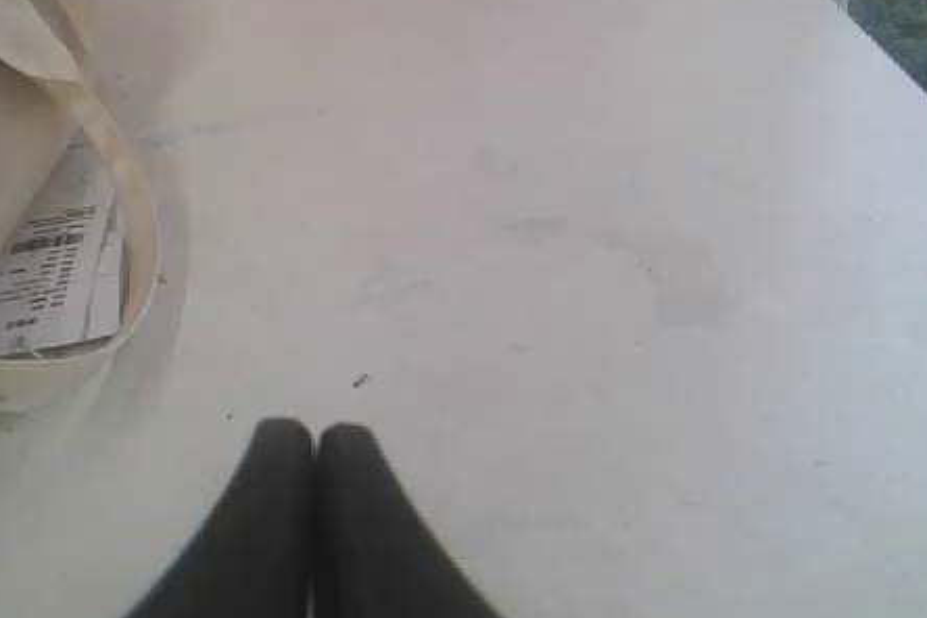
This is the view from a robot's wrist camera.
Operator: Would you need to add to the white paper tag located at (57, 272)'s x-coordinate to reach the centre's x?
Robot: yes
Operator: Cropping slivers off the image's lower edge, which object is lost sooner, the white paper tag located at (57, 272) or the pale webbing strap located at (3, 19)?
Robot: the white paper tag
